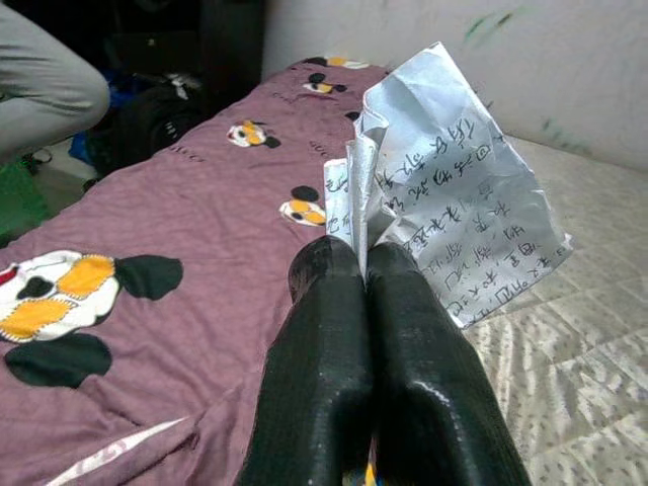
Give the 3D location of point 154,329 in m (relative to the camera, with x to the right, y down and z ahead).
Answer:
(-0.204, 0.107, 0.503)

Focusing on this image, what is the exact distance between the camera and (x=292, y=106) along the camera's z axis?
1.118 metres

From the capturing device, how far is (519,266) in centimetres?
12.2

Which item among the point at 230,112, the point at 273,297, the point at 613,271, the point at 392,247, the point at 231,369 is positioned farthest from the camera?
the point at 230,112

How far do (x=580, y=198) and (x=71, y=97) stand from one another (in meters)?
1.216

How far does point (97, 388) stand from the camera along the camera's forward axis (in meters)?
0.424

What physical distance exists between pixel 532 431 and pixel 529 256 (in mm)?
483

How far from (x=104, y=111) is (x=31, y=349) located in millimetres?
685

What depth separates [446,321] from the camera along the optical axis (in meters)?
0.068

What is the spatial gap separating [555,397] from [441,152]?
1.851 ft

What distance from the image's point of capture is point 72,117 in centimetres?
91.7

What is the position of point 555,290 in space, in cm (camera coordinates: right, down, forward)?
(40.9, 8.5, 72.4)

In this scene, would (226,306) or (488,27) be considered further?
(488,27)

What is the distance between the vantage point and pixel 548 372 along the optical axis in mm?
578

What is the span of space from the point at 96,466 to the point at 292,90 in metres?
1.065

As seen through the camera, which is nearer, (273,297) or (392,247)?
(392,247)

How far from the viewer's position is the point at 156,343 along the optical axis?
48.5 centimetres

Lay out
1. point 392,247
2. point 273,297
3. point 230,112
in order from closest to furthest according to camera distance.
point 392,247
point 273,297
point 230,112

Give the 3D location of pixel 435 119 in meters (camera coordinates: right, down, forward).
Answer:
(0.029, -0.032, 0.107)

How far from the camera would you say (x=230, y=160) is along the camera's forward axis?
87.9 cm

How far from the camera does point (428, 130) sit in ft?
0.354

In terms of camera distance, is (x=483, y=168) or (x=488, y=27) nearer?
(x=483, y=168)

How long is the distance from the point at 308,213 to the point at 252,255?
16.6 centimetres
